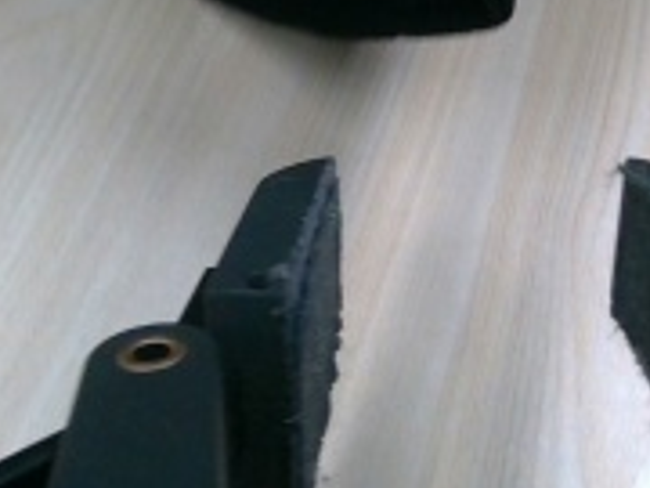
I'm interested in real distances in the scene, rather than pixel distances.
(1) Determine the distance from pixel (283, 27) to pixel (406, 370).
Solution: 10.4 cm
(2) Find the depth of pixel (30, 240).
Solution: 19.1 cm
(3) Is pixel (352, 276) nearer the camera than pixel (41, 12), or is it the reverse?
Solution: pixel (352, 276)
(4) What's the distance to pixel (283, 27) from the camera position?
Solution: 21.8 cm
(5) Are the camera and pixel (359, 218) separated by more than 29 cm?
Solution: no
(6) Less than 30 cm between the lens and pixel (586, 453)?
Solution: yes
